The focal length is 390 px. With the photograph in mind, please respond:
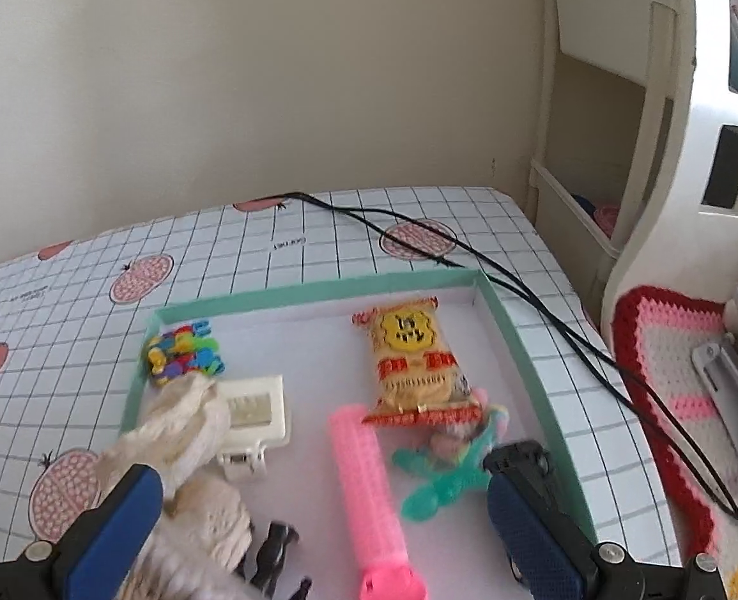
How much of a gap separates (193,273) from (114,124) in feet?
0.911

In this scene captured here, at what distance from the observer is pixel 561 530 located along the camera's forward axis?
6.9cm

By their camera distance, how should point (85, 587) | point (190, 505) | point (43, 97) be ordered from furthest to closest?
point (43, 97) > point (190, 505) > point (85, 587)

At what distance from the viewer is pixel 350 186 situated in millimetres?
504

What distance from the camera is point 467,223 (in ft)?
1.209

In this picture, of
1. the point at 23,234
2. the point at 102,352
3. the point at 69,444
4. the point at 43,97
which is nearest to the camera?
the point at 69,444

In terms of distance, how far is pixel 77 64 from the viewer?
1.066ft

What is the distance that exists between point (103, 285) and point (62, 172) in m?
0.259

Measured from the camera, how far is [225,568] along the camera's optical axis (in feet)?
0.345

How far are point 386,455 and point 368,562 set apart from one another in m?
0.053

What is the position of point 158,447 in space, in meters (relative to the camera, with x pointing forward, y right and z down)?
(0.126, -0.080, 0.055)

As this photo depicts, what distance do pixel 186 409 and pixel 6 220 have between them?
619 mm

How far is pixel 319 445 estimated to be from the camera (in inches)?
7.93

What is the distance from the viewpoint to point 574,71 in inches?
14.99

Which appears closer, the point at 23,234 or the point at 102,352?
the point at 102,352

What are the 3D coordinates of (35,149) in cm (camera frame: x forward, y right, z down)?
(37.8, -45.7, -24.0)

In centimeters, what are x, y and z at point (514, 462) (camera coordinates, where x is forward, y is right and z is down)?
(16.3, 7.0, 7.3)

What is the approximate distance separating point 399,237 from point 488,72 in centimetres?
26.4

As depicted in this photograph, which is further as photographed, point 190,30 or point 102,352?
point 190,30

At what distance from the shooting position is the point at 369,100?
0.431 metres

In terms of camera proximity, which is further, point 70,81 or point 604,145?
point 604,145

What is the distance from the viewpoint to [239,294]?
253 millimetres

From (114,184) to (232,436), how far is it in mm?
455
